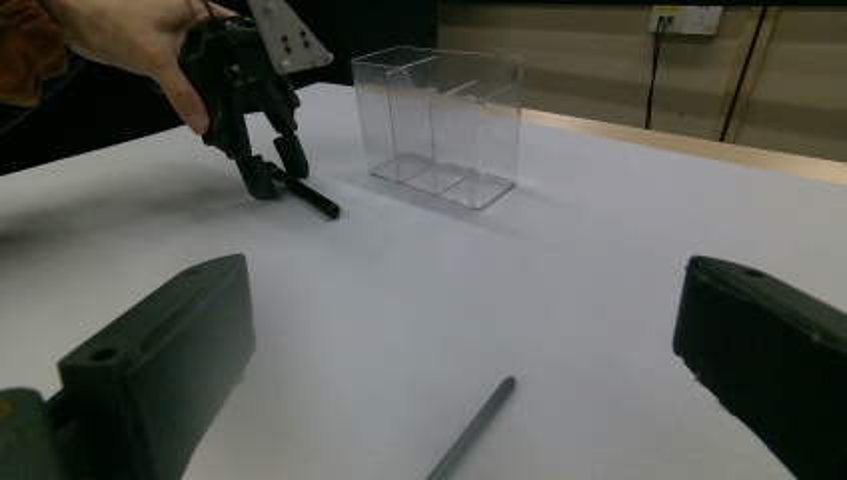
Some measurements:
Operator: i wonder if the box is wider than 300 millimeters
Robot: no
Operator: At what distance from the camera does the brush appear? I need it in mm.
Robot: approximately 348 millimeters
